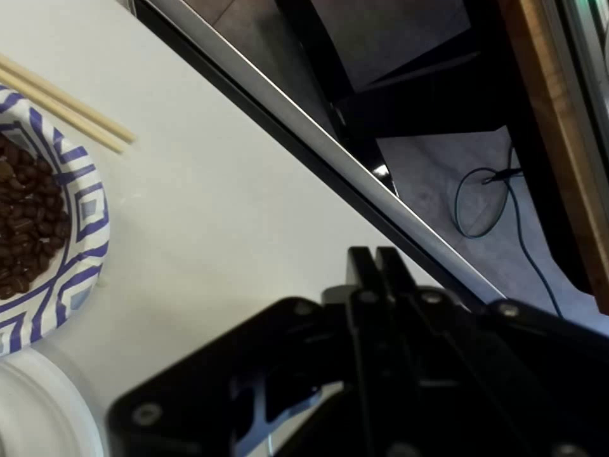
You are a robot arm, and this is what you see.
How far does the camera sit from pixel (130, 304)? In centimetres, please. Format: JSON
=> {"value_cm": 30.4}
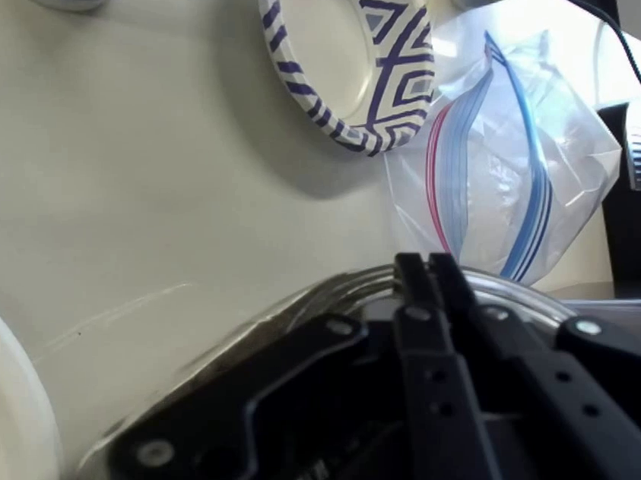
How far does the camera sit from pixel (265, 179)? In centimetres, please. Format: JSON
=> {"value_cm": 30.4}
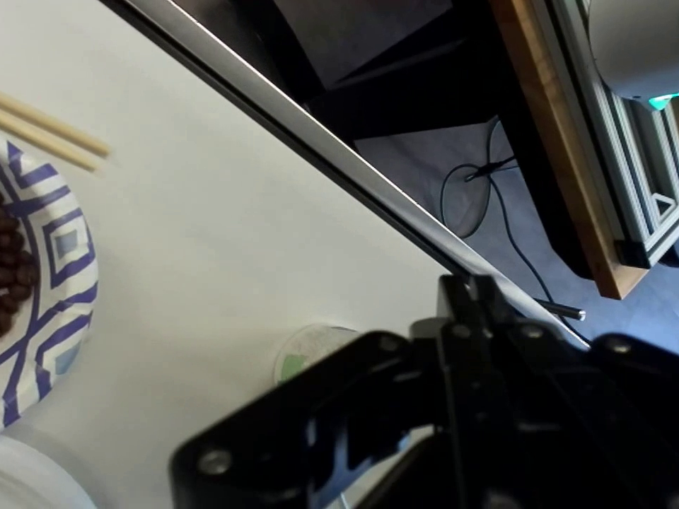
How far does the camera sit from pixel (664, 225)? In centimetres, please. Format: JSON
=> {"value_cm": 57.6}
